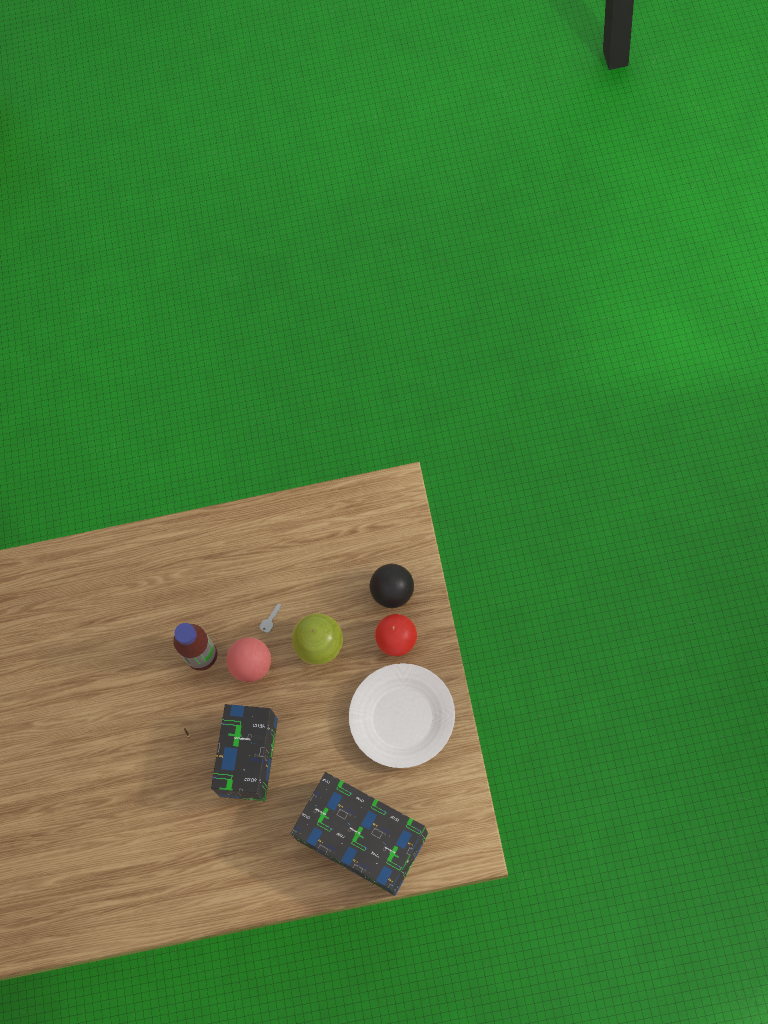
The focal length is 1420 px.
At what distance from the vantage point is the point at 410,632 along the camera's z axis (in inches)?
83.03

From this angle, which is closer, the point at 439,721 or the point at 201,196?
the point at 439,721

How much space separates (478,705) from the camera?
278.6 cm

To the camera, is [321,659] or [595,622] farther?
[595,622]

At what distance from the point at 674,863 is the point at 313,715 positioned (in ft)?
2.919

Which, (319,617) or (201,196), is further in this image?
(201,196)

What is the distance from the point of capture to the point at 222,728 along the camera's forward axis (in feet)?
6.784

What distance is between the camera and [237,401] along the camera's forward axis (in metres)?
3.097

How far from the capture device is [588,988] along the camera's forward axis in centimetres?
256.8

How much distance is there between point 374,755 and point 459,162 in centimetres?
167.8

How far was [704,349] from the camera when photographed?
3.031m

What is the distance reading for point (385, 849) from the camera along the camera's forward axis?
197.4 centimetres

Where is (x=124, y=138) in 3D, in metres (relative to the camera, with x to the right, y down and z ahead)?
(-0.619, -0.891, 3.399)

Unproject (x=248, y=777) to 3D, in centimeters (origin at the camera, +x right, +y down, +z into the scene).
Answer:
(-19.4, 37.9, 203.6)

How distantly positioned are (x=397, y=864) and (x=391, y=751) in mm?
181

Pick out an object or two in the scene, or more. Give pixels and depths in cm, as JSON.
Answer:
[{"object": "box", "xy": [360, 833], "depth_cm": 198.6}]

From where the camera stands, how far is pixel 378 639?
211.5cm

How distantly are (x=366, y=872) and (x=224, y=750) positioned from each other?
272mm
